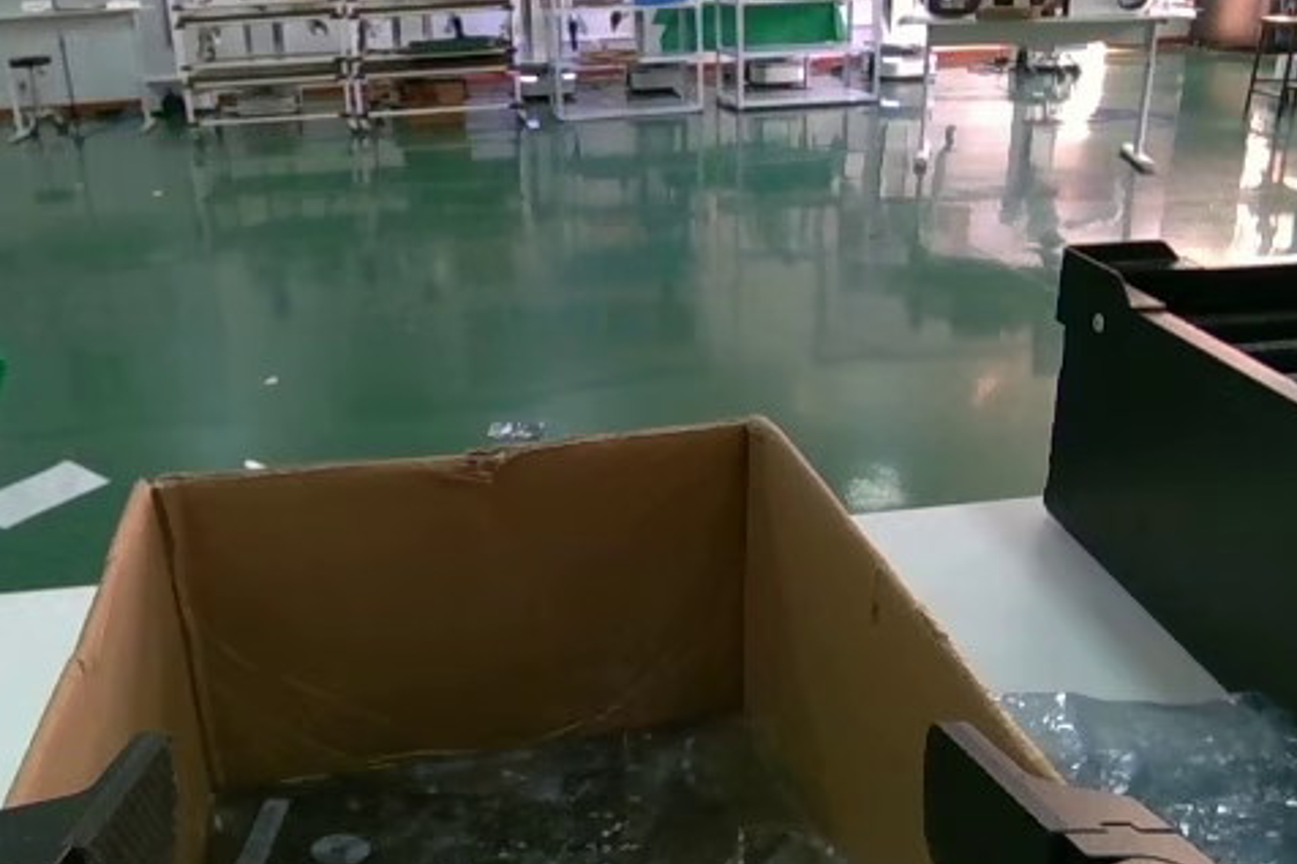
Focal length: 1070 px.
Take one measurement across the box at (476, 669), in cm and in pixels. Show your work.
Actual size ≈ 24.7 cm
Opposite edges: (73, 657), (980, 684)
Size in pixels = √((980 - 73)² + (684 - 657)²) = 907 px
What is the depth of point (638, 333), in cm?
305.3
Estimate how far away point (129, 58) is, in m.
6.083
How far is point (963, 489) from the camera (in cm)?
215.1
